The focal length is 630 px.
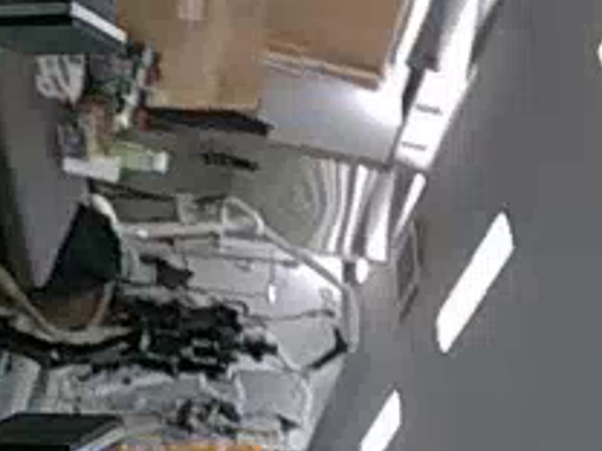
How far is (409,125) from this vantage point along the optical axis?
4.931 metres

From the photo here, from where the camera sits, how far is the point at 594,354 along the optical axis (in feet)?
8.559

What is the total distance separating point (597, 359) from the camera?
2584 mm

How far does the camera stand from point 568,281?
9.623 ft

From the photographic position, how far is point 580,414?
8.674ft

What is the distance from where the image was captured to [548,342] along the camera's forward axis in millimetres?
3015

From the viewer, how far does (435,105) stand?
482.2 centimetres
